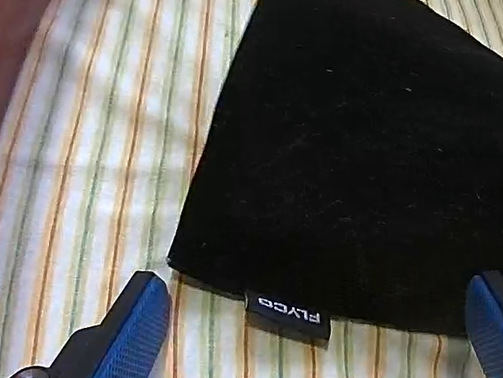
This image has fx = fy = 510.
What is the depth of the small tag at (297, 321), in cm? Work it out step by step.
Physical span ≈ 2.2 cm
Endpoints: (245, 306), (329, 331)
Span in the image = √((329 − 245)² + (331 − 306)²) = 88 px
Depth = focal length × physical span ÷ span in the image = 510 × 2.2 ÷ 88 = 12.8 cm
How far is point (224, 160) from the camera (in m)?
0.13
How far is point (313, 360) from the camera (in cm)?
12.4
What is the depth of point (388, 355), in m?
0.13
